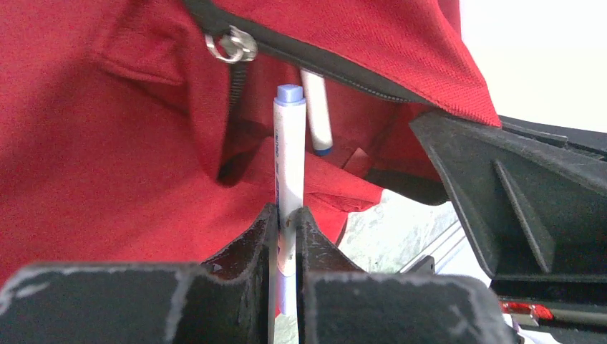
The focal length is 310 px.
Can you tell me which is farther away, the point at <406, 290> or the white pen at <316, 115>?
The white pen at <316, 115> is more distant.

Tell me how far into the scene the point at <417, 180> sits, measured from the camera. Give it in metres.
Close to 0.188 metres.

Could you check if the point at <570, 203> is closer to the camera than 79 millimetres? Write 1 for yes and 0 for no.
0

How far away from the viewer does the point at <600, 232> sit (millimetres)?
That's 111 millimetres.

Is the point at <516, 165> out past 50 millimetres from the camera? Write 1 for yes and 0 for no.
1

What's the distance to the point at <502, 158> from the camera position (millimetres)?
Roughly 118 millimetres.

